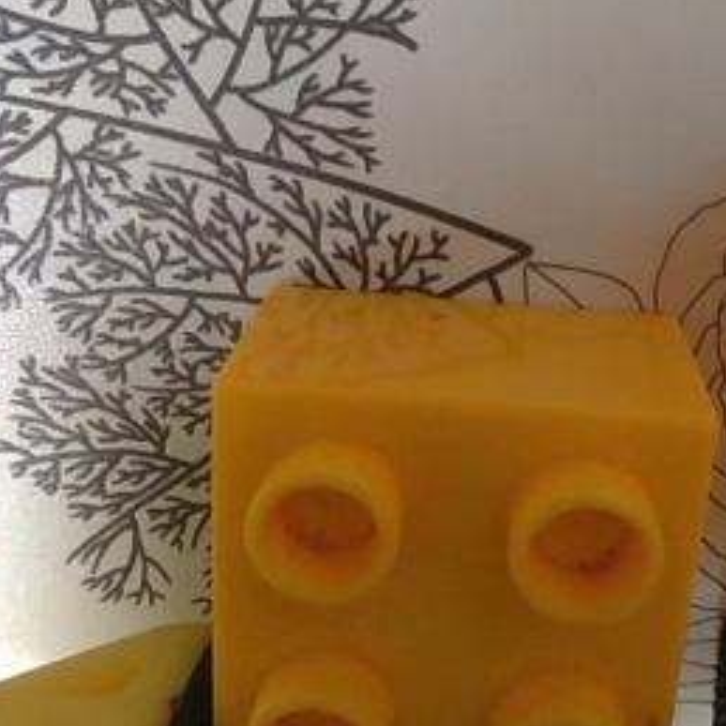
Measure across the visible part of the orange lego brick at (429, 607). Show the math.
Physical size ~ 3.2 cm
Edges: (218, 607), (688, 607)
Size in the image = 688 - 218 = 470 px
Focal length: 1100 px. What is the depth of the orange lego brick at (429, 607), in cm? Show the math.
Distance = focal length * physical size / size in the image = 1100 * 3.2 / 470 = 7.5 cm
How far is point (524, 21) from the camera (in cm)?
7.9
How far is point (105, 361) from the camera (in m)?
0.088
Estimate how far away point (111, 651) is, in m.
0.083
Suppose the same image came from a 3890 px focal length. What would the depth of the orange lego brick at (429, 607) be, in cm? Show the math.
Distance = focal length * physical size / size in the image = 3890 * 3.2 / 470 = 26.5 cm
